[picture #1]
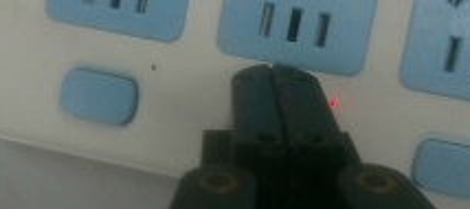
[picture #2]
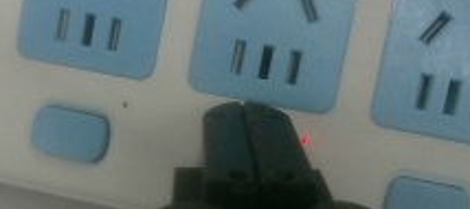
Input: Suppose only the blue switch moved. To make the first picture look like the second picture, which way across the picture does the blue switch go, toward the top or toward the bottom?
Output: Toward the bottom.
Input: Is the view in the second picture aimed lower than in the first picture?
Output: No.
